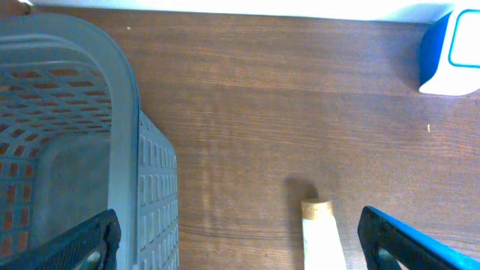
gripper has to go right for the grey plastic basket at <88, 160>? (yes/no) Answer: No
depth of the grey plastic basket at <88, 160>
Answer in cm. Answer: 43.0
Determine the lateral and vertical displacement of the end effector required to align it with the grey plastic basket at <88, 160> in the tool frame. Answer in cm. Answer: left: 27.1 / down: 15.6
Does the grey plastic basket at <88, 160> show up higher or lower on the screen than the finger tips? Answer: Higher
